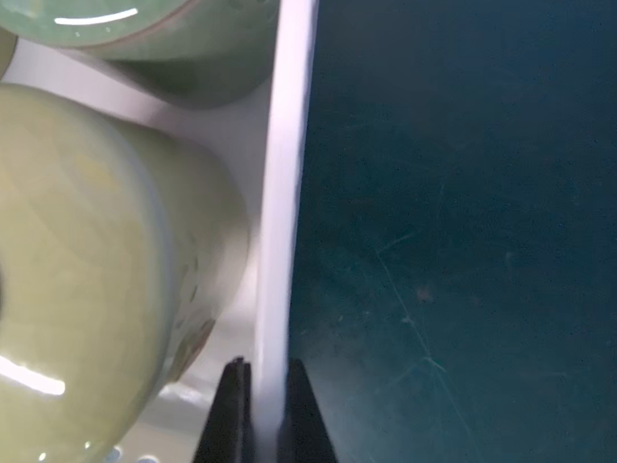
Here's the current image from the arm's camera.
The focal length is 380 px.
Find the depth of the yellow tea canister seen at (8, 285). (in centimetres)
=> ~6.1 centimetres
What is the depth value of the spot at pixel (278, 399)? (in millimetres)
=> ~77 millimetres
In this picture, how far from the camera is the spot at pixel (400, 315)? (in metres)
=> ~0.156 metres
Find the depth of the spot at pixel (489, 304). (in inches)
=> ~6.1 inches
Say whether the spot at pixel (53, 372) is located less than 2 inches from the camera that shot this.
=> Nope
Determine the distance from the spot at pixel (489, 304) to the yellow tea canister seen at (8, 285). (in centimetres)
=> ~14.9 centimetres
